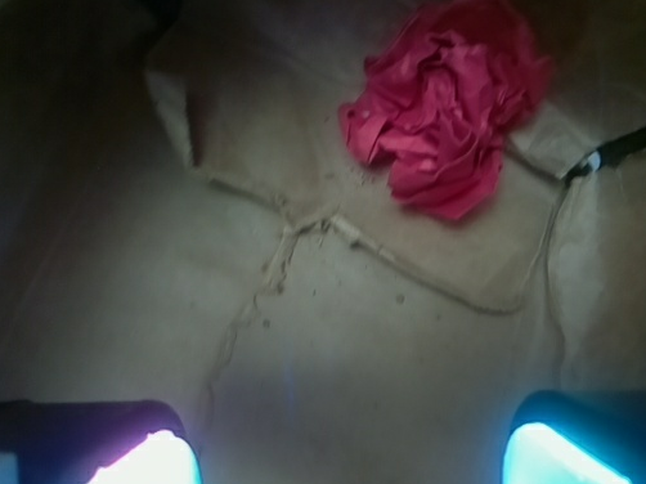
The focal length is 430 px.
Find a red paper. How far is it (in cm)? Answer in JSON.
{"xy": [449, 102], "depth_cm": 12.2}
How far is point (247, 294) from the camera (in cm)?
14.5
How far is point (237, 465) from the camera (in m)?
0.134
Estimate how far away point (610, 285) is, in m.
0.140
